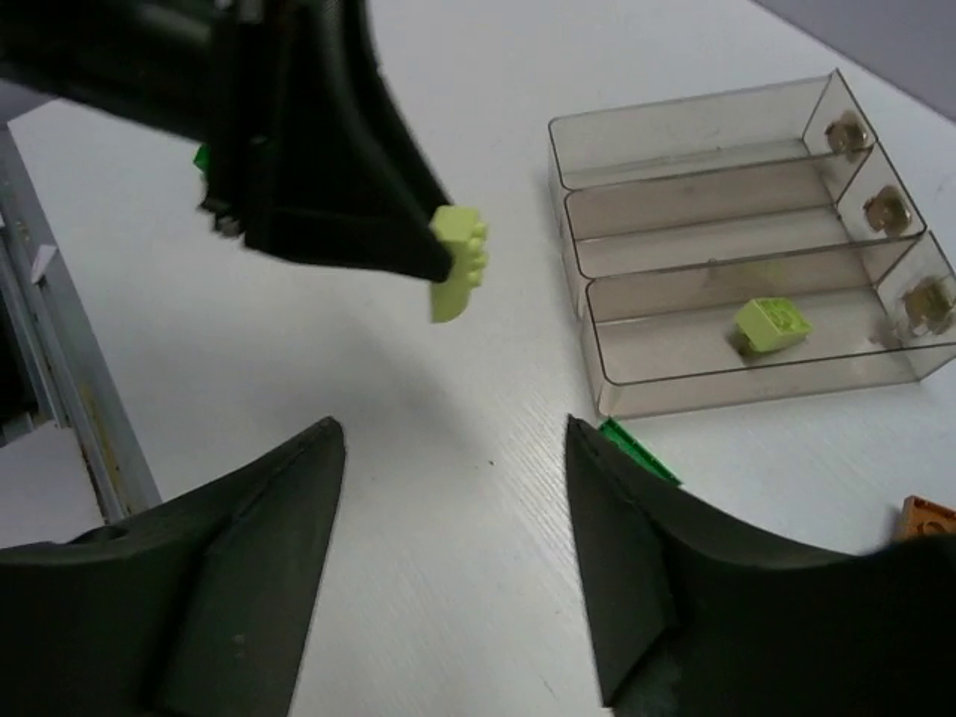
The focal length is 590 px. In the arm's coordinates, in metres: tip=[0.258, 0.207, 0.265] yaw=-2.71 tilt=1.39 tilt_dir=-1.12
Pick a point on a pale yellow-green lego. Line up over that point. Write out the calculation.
Pale yellow-green lego: pixel (459, 227)
Going straight down, the gripper lands at: (501, 585)
Gap right in the picture ~ -0.009 m
Gap up in the picture ~ 0.123 m
Picture right, in the arm's axes = (cos(yaw), sin(yaw)) = (cos(-2.71), sin(-2.71)) = (-0.908, -0.418)
Picture up, in the arm's axes = (-sin(yaw), cos(yaw)) = (0.418, -0.908)
Move = gap right * picture right + gap up * picture up = -0.009 * (-0.908, -0.418) + 0.123 * (0.418, -0.908) = (0.060, -0.108) m
New position = tip + move = (0.258, 0.207) + (0.060, -0.108) = (0.318, 0.099) m
Length of the move = sqrt(0.060**2 + (-0.108)**2) = 0.124 m
Lined up to begin with (within 0.02 m)? 0.124 >= 0.02, so no
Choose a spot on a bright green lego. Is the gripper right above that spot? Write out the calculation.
Bright green lego: pixel (771, 324)
Going straight down, the gripper lands at: (501, 585)
Gap right in the picture ~ 0.184 m
Gap up in the picture ~ 0.158 m
Picture right, in the arm's axes = (cos(yaw), sin(yaw)) = (cos(-2.71), sin(-2.71)) = (-0.908, -0.418)
Picture up, in the arm's axes = (-sin(yaw), cos(yaw)) = (0.418, -0.908)
Move = gap right * picture right + gap up * picture up = 0.184 * (-0.908, -0.418) + 0.158 * (0.418, -0.908) = (-0.101, -0.220) m
New position = tip + move = (0.258, 0.207) + (-0.101, -0.220) = (0.157, -0.013) m
Length of the move = sqrt((-0.101)**2 + (-0.220)**2) = 0.242 m
Lined up (within 0.02 m)? 0.242 >= 0.02, so no
